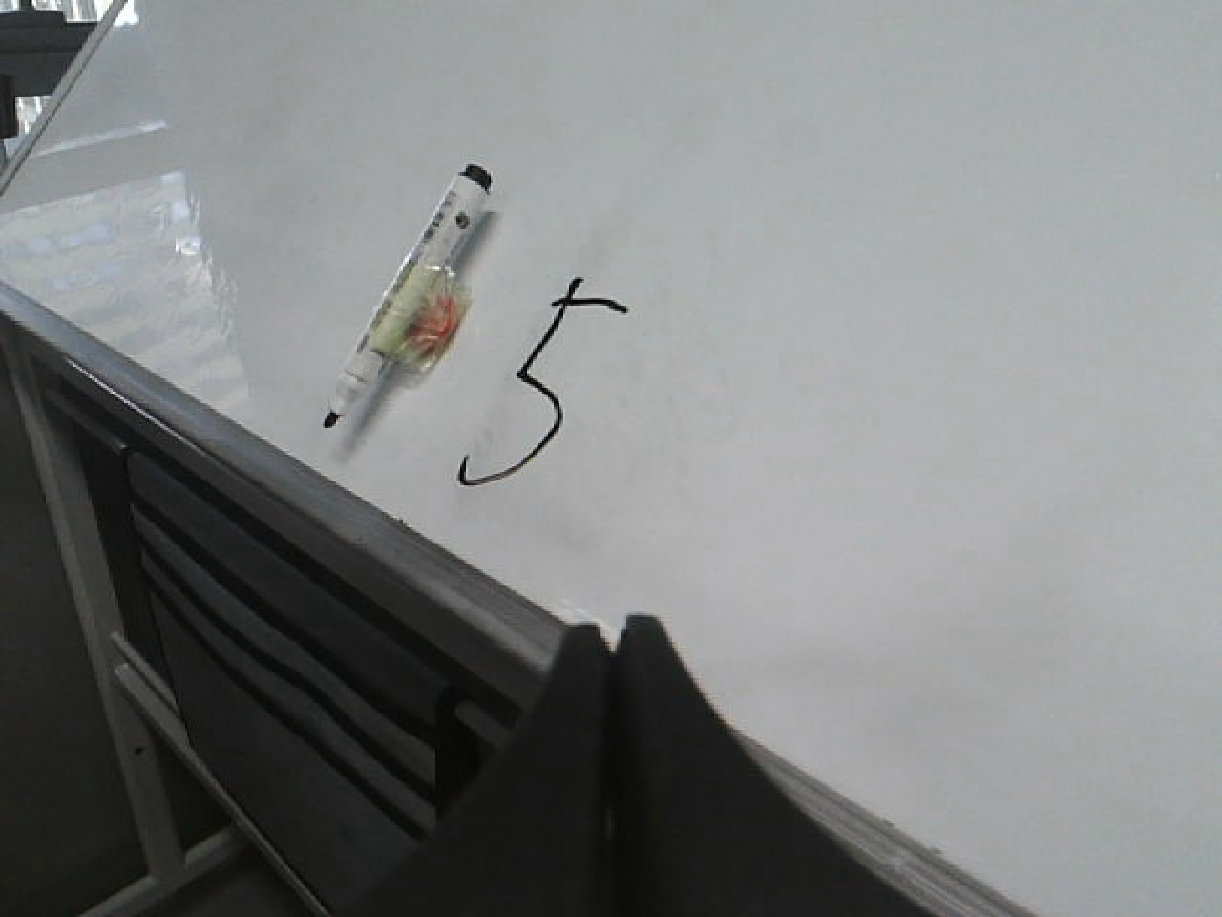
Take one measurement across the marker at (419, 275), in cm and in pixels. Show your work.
Real size: about 13.9 cm
Edges: (329, 426), (484, 170)
Size in the image = sqrt((484 - 329)^2 + (426 - 170)^2) = 299 px
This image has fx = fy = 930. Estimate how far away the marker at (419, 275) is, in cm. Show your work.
Distance from the camera = focal length * real size / size in the image = 930 * 13.9 / 299 = 43.2 cm
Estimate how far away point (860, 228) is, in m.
0.33
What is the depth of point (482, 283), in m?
0.42
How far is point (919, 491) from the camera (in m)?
0.28
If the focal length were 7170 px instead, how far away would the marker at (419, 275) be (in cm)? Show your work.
Distance from the camera = focal length * real size / size in the image = 7170 * 13.9 / 299 = 333.3 cm
